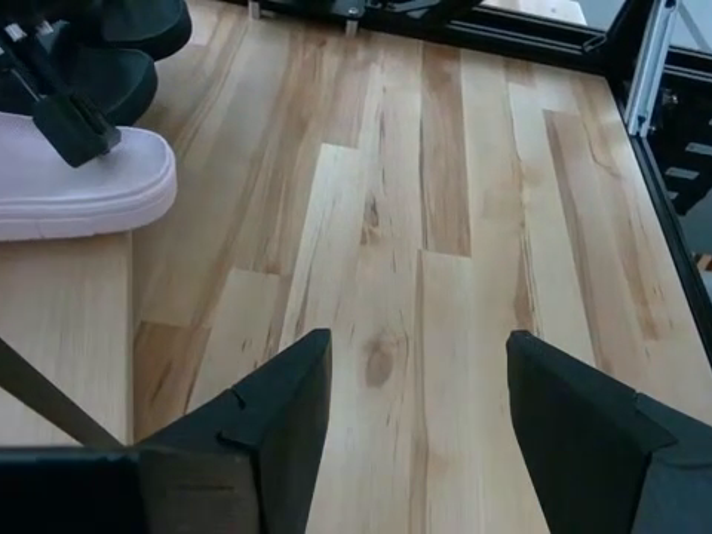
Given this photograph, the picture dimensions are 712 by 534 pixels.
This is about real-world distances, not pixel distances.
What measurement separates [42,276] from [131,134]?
3.83 inches

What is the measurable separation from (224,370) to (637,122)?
19.25 inches

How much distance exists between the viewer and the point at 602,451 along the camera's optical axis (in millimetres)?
65

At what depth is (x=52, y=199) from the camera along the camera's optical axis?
264mm

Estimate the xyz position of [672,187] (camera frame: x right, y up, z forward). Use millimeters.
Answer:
(459, 115, 668)

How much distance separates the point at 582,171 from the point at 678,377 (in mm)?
213

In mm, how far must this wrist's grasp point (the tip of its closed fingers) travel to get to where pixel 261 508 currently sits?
56

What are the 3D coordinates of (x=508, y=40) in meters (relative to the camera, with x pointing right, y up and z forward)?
(0.176, 0.262, 0.547)

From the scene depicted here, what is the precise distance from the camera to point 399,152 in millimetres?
438

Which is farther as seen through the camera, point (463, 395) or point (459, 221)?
point (459, 221)

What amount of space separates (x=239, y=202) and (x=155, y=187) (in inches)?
3.94

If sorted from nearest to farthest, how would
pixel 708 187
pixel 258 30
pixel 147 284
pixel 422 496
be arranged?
pixel 422 496, pixel 147 284, pixel 258 30, pixel 708 187

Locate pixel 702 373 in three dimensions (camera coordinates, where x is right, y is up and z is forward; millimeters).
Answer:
(256, -78, 338)

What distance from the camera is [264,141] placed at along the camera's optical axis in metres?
0.424

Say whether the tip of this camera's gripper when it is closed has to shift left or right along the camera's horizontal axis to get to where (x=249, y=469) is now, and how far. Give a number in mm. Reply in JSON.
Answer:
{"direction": "left", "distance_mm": 29}

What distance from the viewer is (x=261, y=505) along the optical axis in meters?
0.061

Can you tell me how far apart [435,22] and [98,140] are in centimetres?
41.9

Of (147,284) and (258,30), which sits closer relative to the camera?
(147,284)

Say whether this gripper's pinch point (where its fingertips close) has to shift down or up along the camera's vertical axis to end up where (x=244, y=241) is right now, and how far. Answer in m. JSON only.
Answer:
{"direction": "up", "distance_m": 0.039}

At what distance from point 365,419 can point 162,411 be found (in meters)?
0.119

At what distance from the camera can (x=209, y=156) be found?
0.405 metres

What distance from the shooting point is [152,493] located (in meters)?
0.037

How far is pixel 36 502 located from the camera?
37 millimetres

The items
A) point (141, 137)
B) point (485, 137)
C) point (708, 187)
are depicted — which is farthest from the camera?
point (708, 187)

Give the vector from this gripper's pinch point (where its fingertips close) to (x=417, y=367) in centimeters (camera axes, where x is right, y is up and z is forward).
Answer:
(2.5, -4.6, 20.8)

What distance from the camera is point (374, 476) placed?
0.274 meters

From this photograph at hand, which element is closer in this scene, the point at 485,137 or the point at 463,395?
the point at 463,395
